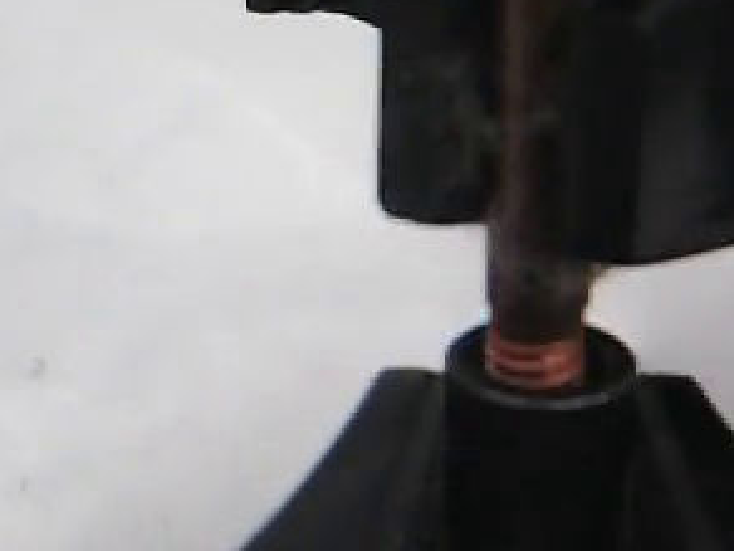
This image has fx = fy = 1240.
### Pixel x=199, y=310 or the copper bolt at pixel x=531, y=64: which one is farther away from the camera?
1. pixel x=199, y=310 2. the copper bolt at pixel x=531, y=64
1

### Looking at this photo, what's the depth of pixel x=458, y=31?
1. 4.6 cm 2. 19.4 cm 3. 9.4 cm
3

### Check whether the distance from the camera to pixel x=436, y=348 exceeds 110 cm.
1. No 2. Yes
1

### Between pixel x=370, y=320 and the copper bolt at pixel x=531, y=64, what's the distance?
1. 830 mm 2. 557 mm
2

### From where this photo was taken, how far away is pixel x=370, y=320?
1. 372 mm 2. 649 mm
2

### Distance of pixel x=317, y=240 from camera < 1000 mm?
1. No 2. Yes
2

